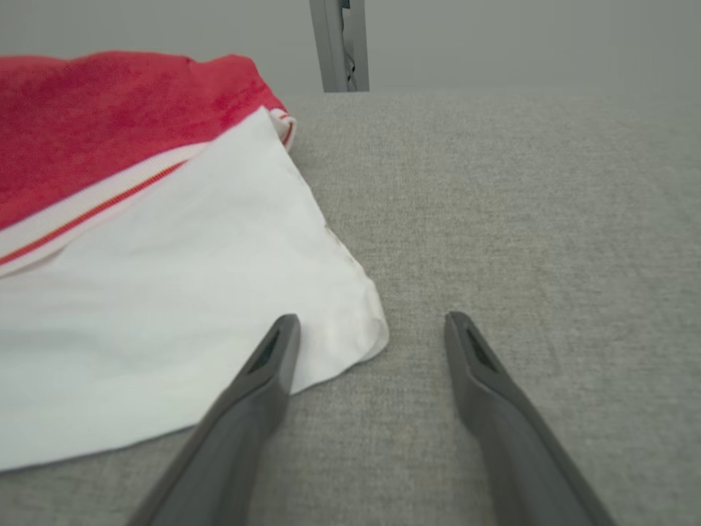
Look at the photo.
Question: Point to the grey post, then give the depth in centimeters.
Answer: <339, 44>, 45.4 cm

